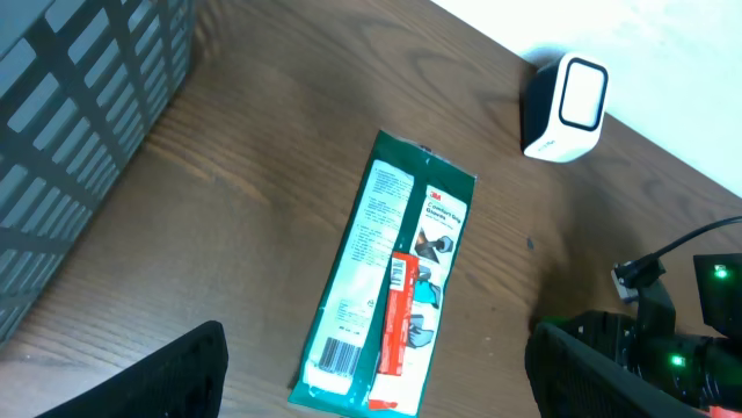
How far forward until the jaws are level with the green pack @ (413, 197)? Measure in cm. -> ~32.3 centimeters
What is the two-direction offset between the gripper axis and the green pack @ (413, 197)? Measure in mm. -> 45 millimeters right and 107 millimeters down
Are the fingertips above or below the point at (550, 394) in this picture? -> above
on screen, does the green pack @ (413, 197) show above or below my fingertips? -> above
